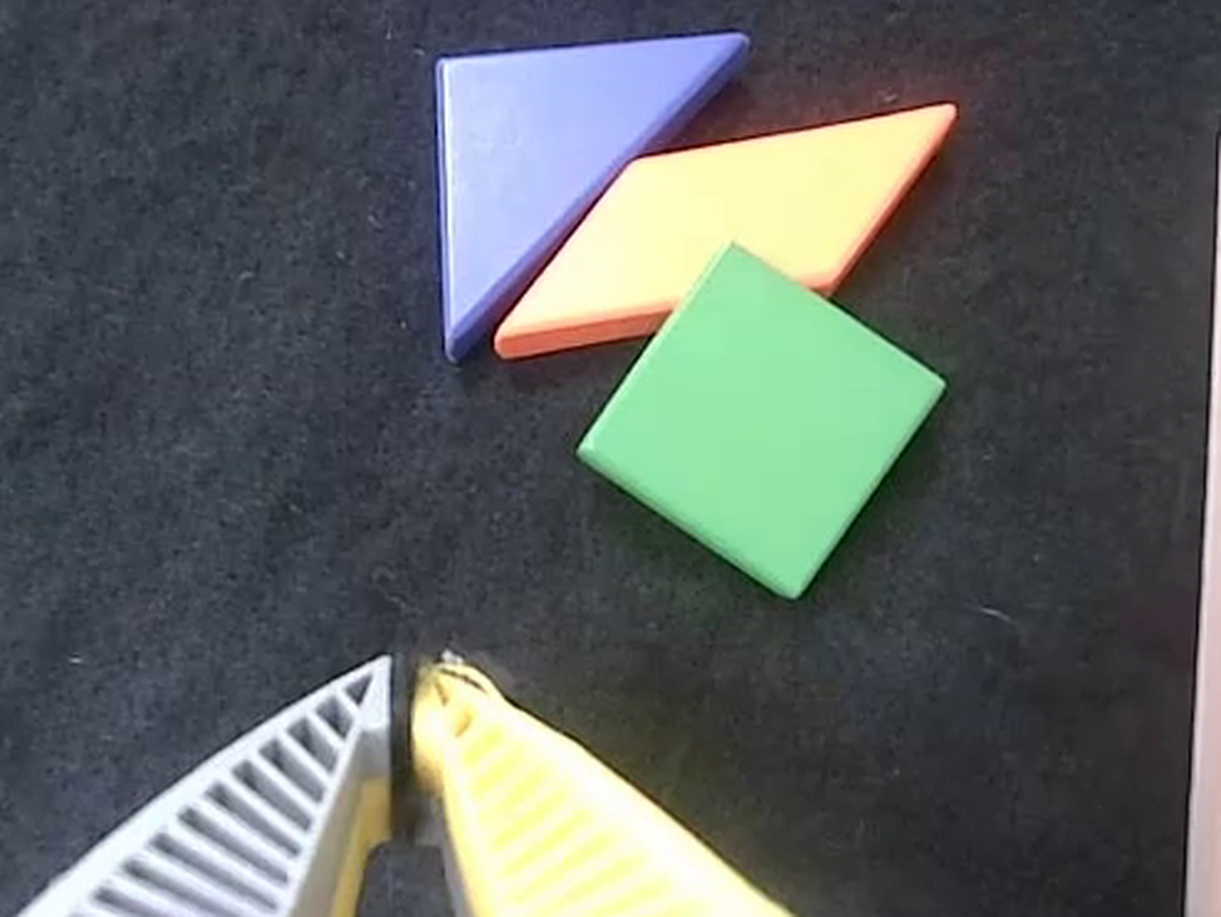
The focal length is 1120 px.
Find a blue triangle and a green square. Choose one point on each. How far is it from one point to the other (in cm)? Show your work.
Blue triangle: at (542, 124), depth ≈ 16.4 cm
Green square: at (762, 416), depth ≈ 14.7 cm
Offset in the image plane ≈ 5.2 cm
Depth offset = 16.4 − 14.7 = 1.7 cm
Distance = √(offset in the image plane² + depth offset²) = √(5.2² + 1.7²) = 5.5 cm
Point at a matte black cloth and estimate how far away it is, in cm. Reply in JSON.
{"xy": [92, 446], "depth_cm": 16.8}
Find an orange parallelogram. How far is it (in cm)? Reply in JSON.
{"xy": [799, 198], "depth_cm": 15.9}
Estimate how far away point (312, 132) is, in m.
0.177
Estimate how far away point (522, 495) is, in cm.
16.0
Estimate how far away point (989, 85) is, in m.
0.169
